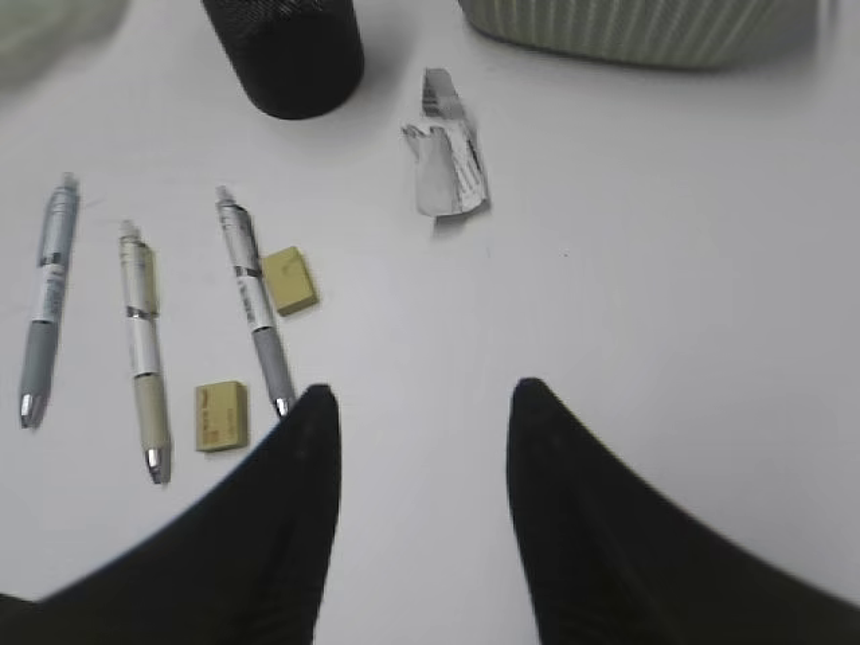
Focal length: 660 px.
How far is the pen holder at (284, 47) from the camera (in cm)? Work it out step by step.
Physical size ≈ 7.4 cm
Edges: (229, 59), (363, 59)
Size in the image = 363 - 229 = 134 px
Depth = focal length * physical size / size in the image = 660 * 7.4 / 134 = 36.4 cm
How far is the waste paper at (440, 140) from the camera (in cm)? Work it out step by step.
Physical size ≈ 8.4 cm
Edges: (426, 70), (456, 215)
Size in the image = sqrt((456 - 426)^2 + (215 - 70)^2) = 148 px
Depth = focal length * physical size / size in the image = 660 * 8.4 / 148 = 37.5 cm
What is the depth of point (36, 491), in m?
0.32
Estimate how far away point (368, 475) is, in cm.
30.5
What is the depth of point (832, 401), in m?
0.30
